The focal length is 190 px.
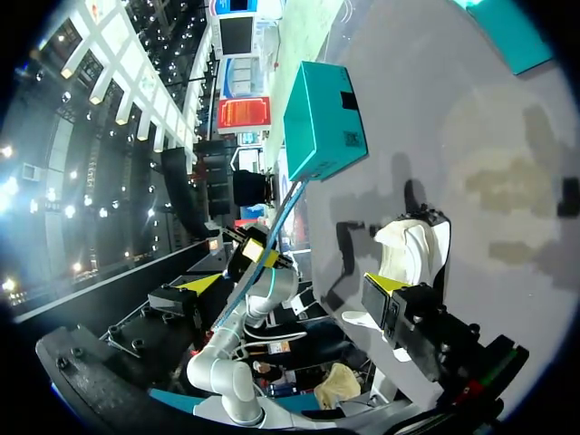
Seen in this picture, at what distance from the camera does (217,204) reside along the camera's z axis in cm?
734.2

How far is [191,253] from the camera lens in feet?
23.40

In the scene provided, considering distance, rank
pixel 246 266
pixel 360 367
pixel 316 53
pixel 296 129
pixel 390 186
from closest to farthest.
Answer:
1. pixel 246 266
2. pixel 390 186
3. pixel 296 129
4. pixel 360 367
5. pixel 316 53

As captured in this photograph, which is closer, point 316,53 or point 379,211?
point 379,211

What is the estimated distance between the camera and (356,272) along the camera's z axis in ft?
1.79

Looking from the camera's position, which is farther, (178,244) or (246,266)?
(178,244)

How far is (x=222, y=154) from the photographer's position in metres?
7.14

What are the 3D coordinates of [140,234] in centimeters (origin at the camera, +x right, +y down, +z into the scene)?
(-512.6, 85.1, 489.0)

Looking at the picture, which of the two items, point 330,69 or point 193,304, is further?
point 330,69

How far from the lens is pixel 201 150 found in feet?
22.74

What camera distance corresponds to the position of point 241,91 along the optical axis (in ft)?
20.20

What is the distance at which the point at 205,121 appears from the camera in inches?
276.97

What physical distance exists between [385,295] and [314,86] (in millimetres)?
501

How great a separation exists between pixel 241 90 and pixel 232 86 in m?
0.40

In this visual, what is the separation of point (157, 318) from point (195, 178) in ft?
26.56

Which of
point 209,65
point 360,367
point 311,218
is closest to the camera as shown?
point 311,218

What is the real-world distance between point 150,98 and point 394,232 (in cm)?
756.3

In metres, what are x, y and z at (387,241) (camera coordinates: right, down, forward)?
(0.131, 0.046, 0.246)

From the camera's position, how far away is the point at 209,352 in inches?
16.49

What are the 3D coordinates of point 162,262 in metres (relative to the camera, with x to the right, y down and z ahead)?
(-4.911, 1.998, 5.761)

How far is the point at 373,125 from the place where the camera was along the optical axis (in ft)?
1.32

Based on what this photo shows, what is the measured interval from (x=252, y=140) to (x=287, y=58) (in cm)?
397.0

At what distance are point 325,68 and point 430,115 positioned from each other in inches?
13.81
